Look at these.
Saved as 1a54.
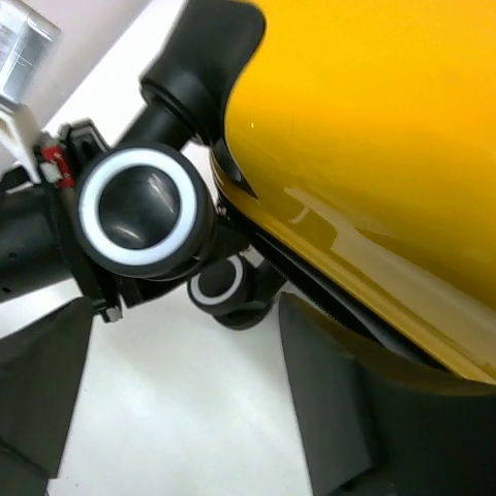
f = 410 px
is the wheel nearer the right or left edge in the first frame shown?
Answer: Left.
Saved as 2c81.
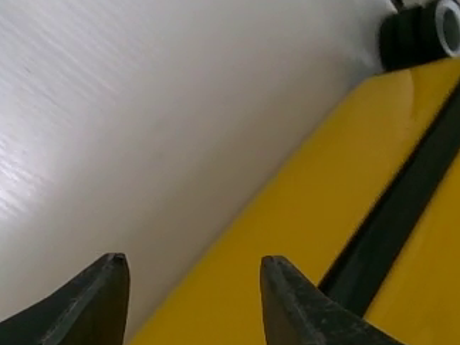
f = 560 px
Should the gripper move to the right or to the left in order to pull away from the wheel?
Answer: Left.
